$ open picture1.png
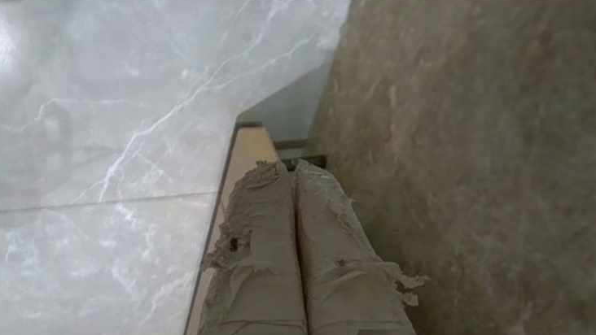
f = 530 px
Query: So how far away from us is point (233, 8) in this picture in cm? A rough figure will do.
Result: 59 centimeters
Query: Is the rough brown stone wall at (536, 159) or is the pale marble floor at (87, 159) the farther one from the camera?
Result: the pale marble floor
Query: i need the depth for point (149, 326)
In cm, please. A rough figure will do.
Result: 111 centimeters
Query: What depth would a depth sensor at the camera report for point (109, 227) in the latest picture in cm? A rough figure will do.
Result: 84 centimeters
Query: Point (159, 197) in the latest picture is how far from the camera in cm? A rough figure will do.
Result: 82 centimeters
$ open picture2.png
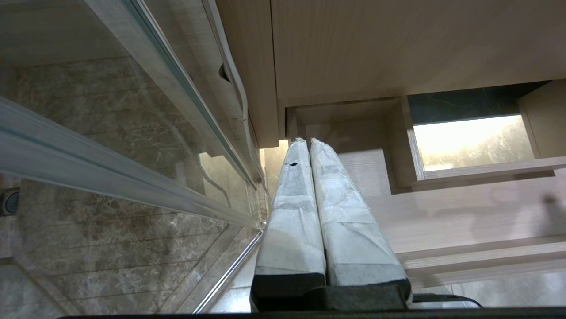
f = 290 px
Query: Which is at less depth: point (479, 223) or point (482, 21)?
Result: point (482, 21)
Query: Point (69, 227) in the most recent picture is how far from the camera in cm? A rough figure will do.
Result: 93 centimeters
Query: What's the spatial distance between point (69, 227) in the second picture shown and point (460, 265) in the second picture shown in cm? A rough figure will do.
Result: 110 centimeters
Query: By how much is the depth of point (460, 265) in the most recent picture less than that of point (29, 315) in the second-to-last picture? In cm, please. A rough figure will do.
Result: 42 centimeters
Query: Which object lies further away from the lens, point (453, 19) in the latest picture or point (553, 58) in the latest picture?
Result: point (553, 58) in the latest picture
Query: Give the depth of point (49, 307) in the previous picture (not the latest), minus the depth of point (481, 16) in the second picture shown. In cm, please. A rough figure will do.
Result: 59 centimeters
